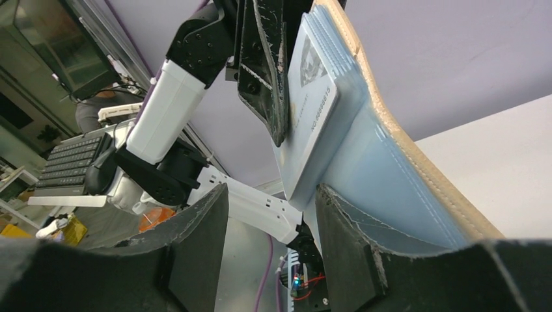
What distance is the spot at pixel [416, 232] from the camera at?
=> Approximately 9.0cm
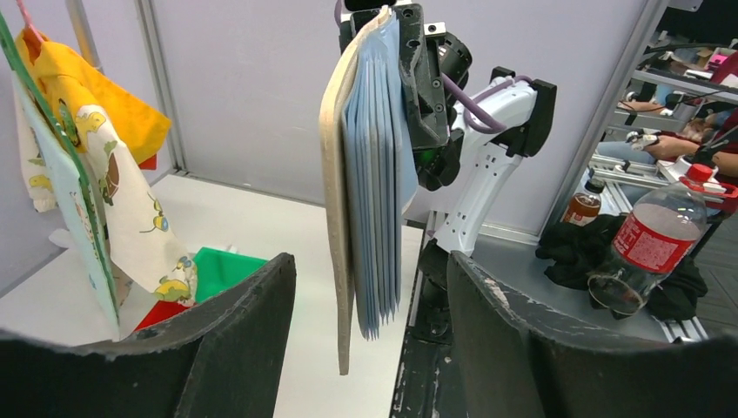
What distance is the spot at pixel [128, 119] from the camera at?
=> Approximately 53.7cm
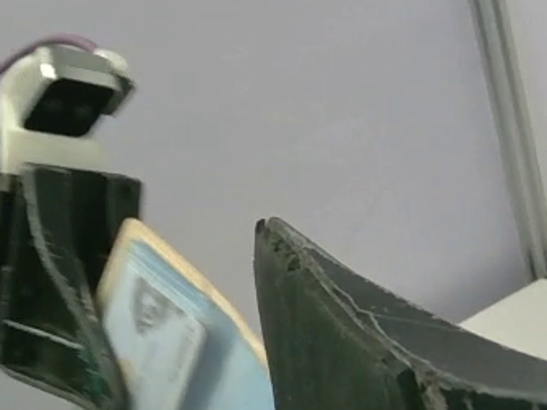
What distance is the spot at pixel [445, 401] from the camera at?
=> Approximately 6.6cm
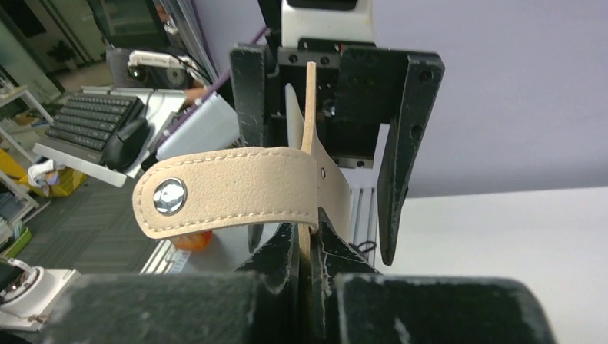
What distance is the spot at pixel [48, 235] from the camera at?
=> Approximately 261.8cm
